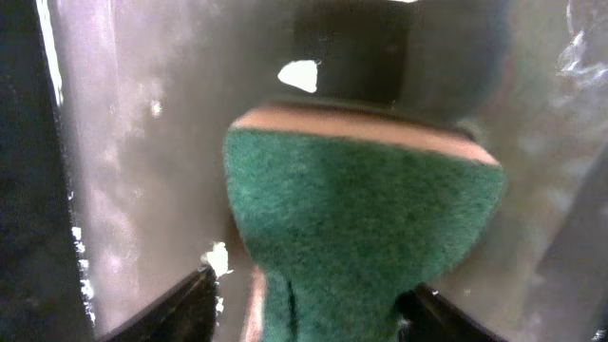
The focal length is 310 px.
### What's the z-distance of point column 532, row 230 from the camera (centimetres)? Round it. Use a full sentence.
Point column 532, row 230 is at a depth of 9 cm.

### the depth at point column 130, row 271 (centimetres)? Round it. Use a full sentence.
The camera is separated from point column 130, row 271 by 11 cm.

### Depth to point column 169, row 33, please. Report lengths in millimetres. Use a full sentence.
Along the camera's viewing axis, point column 169, row 33 is 82 mm out.

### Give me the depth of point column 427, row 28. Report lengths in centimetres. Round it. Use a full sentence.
The distance from the camera to point column 427, row 28 is 7 cm.

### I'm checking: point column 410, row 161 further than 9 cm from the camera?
no

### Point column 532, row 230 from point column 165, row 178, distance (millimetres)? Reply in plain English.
Straight-line distance, point column 532, row 230 to point column 165, row 178: 111 mm.

